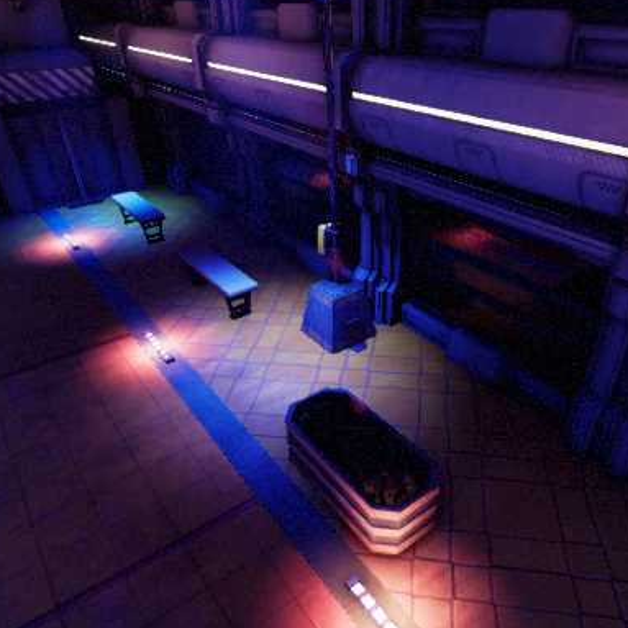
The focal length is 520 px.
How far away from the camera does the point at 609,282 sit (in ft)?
20.0

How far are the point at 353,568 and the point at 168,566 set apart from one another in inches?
84.8

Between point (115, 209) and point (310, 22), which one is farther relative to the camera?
point (115, 209)

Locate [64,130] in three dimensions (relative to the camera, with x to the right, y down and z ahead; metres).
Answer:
(-7.17, -5.28, 16.15)

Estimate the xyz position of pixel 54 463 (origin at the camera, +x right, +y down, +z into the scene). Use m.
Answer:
(-3.65, 2.14, 7.61)

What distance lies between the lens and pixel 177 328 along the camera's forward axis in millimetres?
10539

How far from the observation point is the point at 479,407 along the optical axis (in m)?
8.05

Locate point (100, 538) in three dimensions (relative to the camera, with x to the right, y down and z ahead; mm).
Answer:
(-2586, 2765, 6461)

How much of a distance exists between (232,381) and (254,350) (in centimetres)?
95

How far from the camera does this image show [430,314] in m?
9.64

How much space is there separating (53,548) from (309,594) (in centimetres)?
317

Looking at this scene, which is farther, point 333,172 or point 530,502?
point 333,172

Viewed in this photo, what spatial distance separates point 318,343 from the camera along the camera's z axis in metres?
9.80

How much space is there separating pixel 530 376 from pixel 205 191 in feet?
37.7

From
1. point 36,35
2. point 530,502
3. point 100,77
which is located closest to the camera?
point 530,502

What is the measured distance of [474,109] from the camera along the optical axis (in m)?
6.06

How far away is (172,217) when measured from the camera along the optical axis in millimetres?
15871

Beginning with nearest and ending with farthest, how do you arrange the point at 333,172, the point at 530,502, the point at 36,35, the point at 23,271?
the point at 530,502, the point at 333,172, the point at 23,271, the point at 36,35

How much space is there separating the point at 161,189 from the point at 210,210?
295 centimetres

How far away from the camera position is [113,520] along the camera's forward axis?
668cm

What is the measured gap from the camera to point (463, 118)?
6.27 meters

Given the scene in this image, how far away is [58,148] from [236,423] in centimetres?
1235
